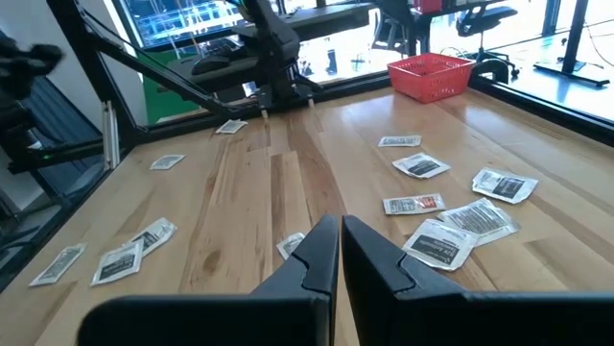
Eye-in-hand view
<question>Horizontal and vertical move so the jaws point at the dark label at 427,245?</question>
<answer>0.094 m to the right and 0.106 m down</answer>
<question>Would the hand remain short of the dark label at 427,245 following a 0.07 m forward move along its axis?</question>
<answer>Yes</answer>
